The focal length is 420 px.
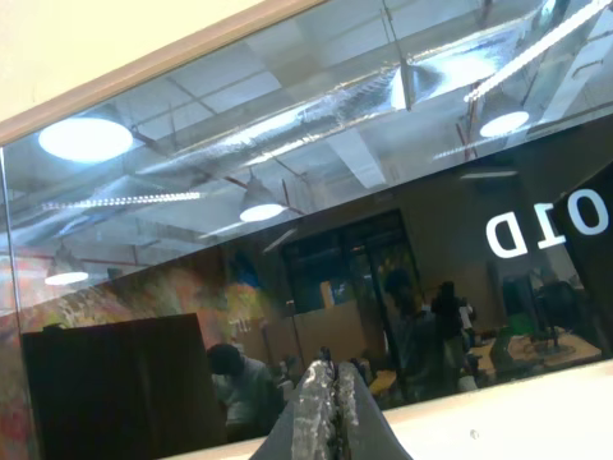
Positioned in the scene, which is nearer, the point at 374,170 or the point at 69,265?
the point at 374,170

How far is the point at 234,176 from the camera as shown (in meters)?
1.045

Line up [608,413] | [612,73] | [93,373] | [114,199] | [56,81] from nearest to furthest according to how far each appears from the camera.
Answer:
[608,413]
[612,73]
[56,81]
[93,373]
[114,199]

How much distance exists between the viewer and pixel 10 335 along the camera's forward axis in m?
1.139

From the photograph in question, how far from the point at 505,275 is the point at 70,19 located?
1.047 metres

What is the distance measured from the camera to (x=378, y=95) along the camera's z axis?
0.941 meters

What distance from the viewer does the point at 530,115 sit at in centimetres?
80.3

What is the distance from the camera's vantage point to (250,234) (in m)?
0.996

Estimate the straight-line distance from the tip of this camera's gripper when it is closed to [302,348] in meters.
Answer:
0.844

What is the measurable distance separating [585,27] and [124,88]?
3.260 feet

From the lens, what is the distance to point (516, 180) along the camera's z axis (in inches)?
30.66

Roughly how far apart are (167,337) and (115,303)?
0.180 m

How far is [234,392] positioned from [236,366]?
59 mm

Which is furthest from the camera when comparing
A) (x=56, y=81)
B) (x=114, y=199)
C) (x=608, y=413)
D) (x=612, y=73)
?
(x=114, y=199)

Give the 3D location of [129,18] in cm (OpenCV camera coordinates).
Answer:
(-37.4, -44.9, 90.1)

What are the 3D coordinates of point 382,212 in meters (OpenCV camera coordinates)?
(0.163, -0.037, 0.875)

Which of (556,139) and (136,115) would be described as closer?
(556,139)

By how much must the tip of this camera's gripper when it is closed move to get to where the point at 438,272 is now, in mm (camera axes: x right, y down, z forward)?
(257, 51, 716)

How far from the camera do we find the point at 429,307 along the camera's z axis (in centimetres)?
80.6

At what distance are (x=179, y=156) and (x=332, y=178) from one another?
428 mm

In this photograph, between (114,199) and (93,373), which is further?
(114,199)

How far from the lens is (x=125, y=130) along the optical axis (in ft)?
3.591

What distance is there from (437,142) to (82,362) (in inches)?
39.99

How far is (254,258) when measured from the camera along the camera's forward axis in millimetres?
981

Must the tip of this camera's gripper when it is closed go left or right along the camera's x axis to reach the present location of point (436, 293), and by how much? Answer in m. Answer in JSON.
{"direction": "right", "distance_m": 0.251}

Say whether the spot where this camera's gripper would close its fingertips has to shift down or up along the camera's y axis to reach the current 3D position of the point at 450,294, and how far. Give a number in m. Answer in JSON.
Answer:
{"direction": "down", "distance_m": 0.092}

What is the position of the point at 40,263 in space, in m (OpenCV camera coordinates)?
(-0.729, 0.093, 1.185)
